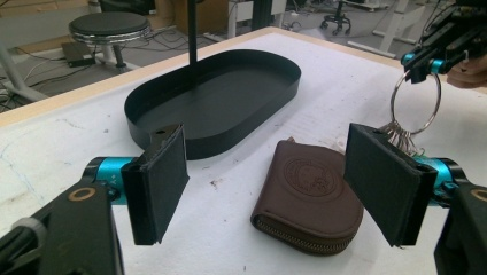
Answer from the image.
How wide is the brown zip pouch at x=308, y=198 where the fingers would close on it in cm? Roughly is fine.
8 cm
